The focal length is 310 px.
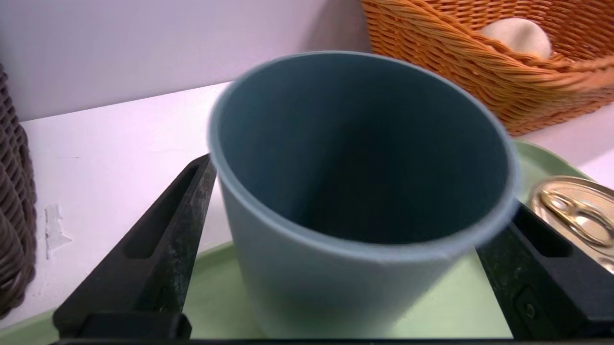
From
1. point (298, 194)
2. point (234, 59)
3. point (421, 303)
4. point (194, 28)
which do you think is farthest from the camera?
point (234, 59)

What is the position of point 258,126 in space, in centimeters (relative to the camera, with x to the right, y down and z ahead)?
(-1.5, -1.5, 9.7)

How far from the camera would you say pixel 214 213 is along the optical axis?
0.187 meters

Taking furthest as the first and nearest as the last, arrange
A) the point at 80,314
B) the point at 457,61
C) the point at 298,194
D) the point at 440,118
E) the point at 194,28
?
1. the point at 194,28
2. the point at 457,61
3. the point at 298,194
4. the point at 440,118
5. the point at 80,314

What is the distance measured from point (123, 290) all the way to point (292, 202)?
0.076m

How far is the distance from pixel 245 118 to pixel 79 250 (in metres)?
0.141

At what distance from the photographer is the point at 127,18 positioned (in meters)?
0.213

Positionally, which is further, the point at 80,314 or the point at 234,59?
the point at 234,59

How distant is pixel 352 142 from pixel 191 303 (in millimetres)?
108

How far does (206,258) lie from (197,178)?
0.070 metres

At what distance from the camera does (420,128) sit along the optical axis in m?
0.102

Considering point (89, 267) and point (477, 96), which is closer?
point (89, 267)

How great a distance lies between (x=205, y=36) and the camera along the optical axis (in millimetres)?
246

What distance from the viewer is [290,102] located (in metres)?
0.101

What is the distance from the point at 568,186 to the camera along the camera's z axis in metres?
0.164

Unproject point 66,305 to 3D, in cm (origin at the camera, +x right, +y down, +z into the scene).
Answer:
(-4.8, 2.7, 6.2)

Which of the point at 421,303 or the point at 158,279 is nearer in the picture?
the point at 158,279

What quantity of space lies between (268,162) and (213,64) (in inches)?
7.58

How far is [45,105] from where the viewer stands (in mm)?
222

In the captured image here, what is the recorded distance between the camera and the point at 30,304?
14.3 cm

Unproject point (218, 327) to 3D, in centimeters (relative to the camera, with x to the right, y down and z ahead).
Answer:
(-4.0, 7.0, 14.1)

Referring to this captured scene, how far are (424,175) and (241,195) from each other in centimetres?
7.1

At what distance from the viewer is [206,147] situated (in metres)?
0.228
